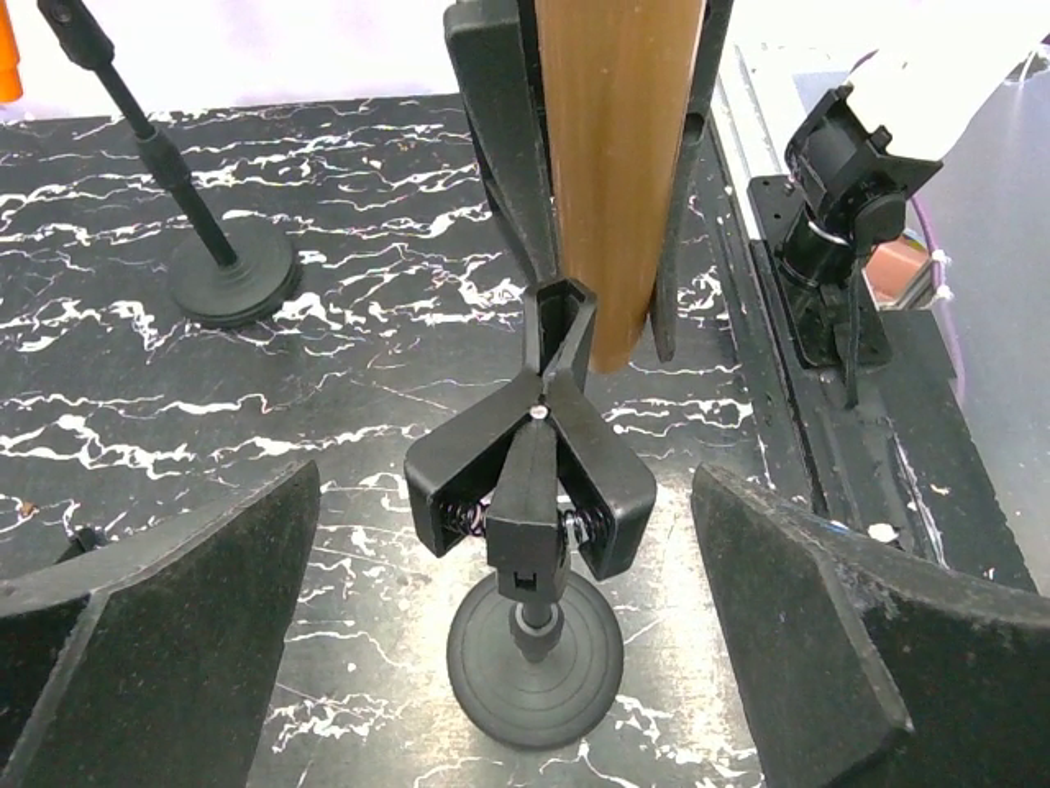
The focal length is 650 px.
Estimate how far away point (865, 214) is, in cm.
42.3
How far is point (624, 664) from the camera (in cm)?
39.9
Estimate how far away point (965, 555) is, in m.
0.423
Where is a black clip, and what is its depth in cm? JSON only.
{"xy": [534, 435], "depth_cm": 13.7}
